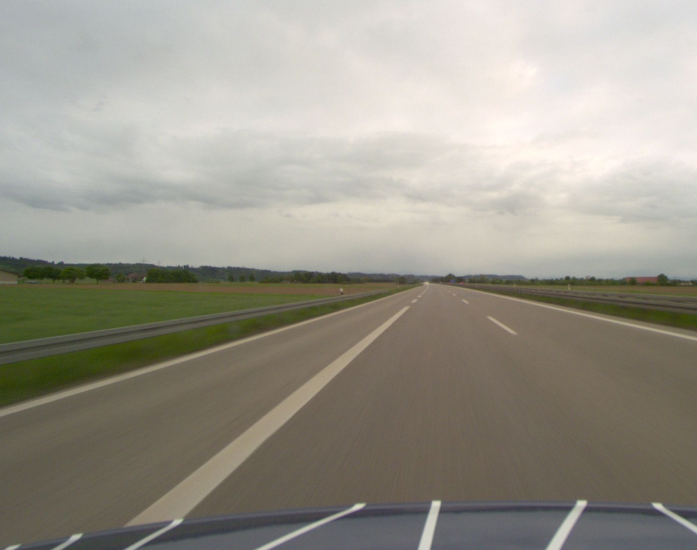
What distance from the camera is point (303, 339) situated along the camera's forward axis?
1350cm

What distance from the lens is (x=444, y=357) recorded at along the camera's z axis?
9.12 metres

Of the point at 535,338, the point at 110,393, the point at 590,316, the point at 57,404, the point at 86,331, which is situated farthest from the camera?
the point at 86,331

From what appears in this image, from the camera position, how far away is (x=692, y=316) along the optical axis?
10786 mm

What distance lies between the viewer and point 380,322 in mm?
17628

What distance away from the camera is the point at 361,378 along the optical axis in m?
7.60

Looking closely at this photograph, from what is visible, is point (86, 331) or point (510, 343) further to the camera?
point (86, 331)

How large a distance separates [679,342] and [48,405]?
1259 centimetres

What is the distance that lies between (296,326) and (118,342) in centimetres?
862

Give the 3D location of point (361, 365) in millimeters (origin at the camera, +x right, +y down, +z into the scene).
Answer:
(346, 1837, 8738)

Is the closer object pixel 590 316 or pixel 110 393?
pixel 110 393

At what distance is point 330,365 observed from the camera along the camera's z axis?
29.6 ft

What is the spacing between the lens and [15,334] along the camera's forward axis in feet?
65.1

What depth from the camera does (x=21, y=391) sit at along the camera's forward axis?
767 centimetres

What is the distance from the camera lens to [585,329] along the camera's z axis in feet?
41.0

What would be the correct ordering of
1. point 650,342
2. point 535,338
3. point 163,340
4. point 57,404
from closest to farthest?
point 57,404
point 650,342
point 535,338
point 163,340

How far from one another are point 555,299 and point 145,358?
78.6 feet

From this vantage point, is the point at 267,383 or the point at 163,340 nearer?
the point at 267,383

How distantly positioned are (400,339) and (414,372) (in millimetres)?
4641

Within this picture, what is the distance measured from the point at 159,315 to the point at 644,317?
85.0 ft

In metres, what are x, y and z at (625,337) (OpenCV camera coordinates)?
(7.44, 1.68, 10.27)

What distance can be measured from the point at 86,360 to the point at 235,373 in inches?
122

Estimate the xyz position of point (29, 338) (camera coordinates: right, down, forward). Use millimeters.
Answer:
(-11533, 2438, 18978)
